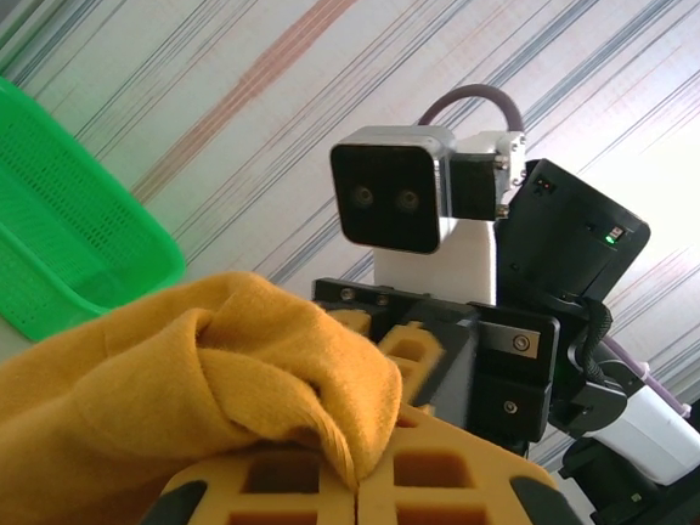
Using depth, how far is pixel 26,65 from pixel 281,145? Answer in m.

0.368 m

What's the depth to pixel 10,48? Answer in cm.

Maybe 62.5 cm.

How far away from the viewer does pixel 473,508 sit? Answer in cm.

About 5.9 cm from the camera.

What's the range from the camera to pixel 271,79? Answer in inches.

The camera is 25.6 in from pixel 271,79.

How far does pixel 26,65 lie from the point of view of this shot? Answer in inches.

Pixel 26,65 sits about 25.2 in away.

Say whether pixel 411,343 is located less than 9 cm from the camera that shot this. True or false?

False

